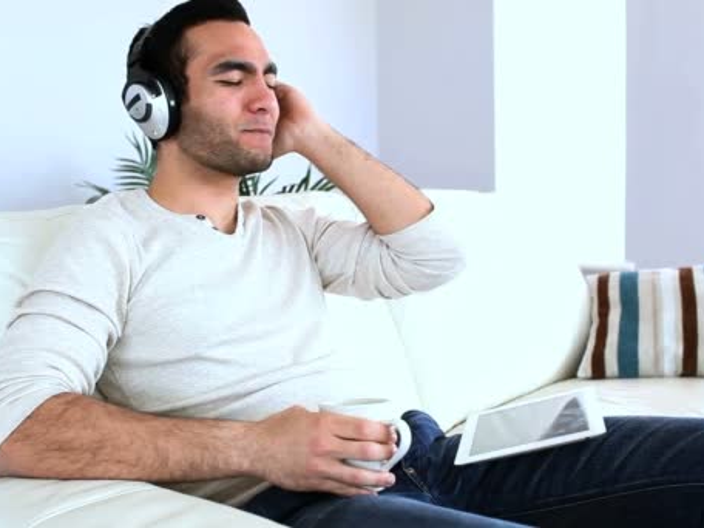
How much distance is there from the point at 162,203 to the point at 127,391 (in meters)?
0.30

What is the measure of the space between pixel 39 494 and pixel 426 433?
0.53 metres

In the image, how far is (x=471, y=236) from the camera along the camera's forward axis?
2.24 m

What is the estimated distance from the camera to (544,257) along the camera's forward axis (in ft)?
8.12

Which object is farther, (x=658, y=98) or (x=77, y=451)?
(x=658, y=98)

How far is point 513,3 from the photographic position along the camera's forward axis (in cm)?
376

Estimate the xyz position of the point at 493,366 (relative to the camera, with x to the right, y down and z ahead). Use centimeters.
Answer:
(32, 23, 213)

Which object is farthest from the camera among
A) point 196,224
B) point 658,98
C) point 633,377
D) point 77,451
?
point 658,98

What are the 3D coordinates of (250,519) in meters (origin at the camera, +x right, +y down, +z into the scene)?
(-0.10, 0.25, 0.91)

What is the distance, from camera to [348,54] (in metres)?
3.74

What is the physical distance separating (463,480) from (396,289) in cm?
37

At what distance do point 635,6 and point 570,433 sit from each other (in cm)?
255

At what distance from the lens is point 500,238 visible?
2.35 meters

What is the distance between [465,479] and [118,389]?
495 mm

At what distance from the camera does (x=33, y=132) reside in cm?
251

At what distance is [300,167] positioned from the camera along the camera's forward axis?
3409 mm

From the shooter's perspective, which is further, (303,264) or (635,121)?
(635,121)

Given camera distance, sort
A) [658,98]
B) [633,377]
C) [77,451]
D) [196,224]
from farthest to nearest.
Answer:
1. [658,98]
2. [633,377]
3. [196,224]
4. [77,451]

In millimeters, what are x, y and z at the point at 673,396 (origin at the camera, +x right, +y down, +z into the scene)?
(696, 286, 2083)

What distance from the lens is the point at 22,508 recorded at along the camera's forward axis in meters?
0.97

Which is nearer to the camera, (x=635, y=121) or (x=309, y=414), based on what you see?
(x=309, y=414)

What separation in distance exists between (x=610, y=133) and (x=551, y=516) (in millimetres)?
2642

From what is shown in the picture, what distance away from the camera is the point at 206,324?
128 cm
